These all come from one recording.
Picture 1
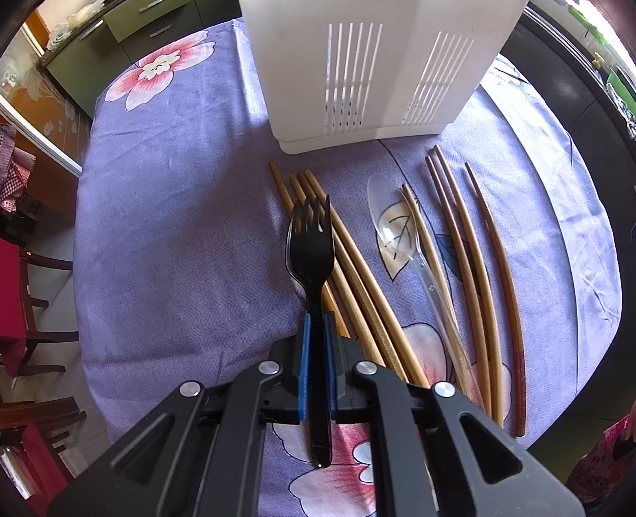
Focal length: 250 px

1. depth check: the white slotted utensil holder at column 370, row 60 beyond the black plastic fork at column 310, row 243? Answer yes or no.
No.
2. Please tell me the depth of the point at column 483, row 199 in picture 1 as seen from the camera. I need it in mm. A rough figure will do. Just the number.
149
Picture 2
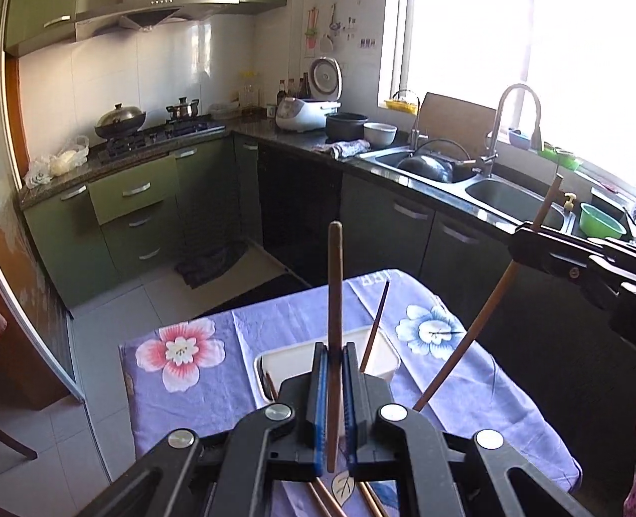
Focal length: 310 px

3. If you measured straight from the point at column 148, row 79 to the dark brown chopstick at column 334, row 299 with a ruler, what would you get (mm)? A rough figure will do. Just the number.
2200
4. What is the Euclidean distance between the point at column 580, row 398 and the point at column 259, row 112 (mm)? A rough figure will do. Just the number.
2452
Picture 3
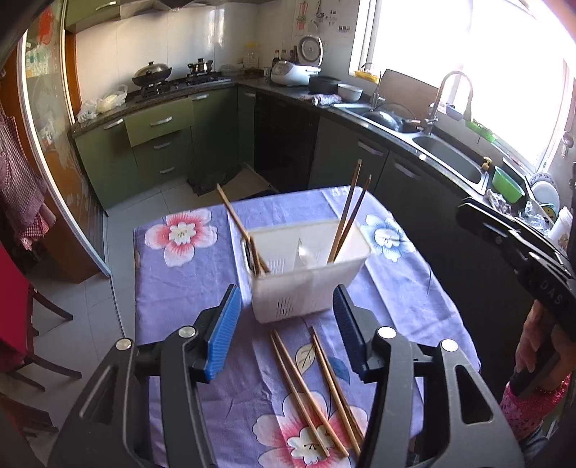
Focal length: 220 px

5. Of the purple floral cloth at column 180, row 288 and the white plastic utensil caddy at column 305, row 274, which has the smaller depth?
white plastic utensil caddy
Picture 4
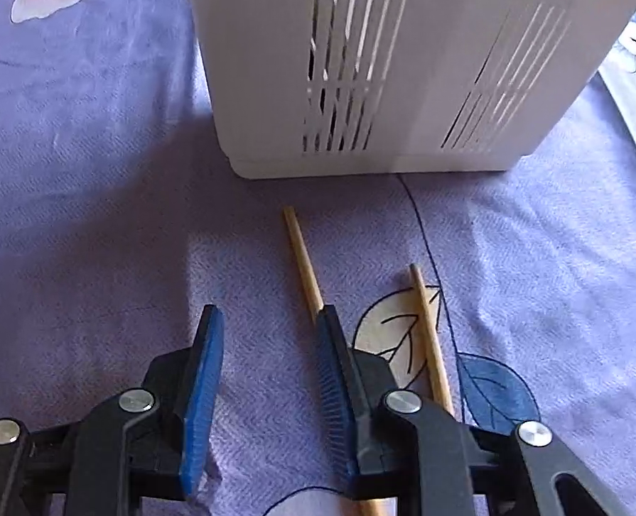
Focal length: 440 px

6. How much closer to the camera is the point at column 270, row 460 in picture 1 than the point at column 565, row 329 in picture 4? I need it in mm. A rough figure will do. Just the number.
45
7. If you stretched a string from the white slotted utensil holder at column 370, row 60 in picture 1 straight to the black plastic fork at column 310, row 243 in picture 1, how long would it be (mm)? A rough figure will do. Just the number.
100
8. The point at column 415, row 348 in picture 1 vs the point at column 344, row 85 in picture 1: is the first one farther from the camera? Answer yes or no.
Yes.
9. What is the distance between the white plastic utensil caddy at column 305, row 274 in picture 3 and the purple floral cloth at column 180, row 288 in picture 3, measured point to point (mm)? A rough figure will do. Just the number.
250
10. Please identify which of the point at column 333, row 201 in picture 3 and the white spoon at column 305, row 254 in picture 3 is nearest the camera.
white spoon at column 305, row 254 in picture 3
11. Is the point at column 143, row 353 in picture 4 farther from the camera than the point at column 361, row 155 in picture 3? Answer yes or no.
No.
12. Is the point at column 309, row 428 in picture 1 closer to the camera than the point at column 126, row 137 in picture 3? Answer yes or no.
Yes.
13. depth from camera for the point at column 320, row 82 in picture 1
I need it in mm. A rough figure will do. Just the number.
99
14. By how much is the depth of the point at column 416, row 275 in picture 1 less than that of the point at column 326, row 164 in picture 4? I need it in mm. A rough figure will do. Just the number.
24
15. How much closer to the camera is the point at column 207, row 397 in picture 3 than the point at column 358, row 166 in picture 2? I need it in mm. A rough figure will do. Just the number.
816
